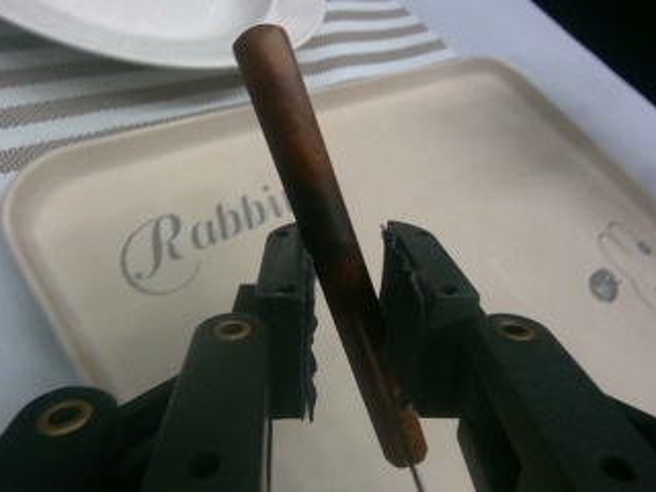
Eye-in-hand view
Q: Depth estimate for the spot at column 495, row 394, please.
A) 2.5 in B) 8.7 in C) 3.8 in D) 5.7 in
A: A
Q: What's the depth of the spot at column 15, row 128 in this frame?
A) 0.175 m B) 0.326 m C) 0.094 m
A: A
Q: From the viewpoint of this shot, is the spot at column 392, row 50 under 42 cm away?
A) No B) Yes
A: B
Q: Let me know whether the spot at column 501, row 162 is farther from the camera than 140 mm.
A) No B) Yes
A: B
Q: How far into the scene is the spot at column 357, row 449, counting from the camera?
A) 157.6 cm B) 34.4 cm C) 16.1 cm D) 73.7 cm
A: C
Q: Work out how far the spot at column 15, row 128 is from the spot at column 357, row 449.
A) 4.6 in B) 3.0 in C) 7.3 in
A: C
